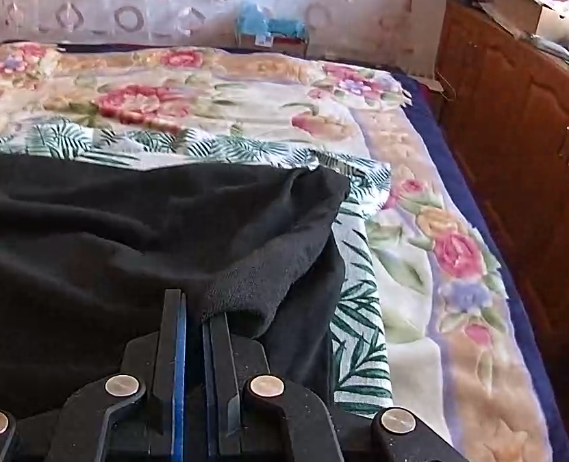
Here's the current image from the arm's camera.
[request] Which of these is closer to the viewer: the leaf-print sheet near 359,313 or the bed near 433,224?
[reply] the leaf-print sheet
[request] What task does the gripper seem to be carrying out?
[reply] It seems to be folding or arranging a dark garment laid out on a patterned sheet.
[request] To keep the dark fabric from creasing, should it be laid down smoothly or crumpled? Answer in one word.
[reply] Smoothly
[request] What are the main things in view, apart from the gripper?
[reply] Dark cloth, leaf-print fabric, floral bedding, brown wooden furniture
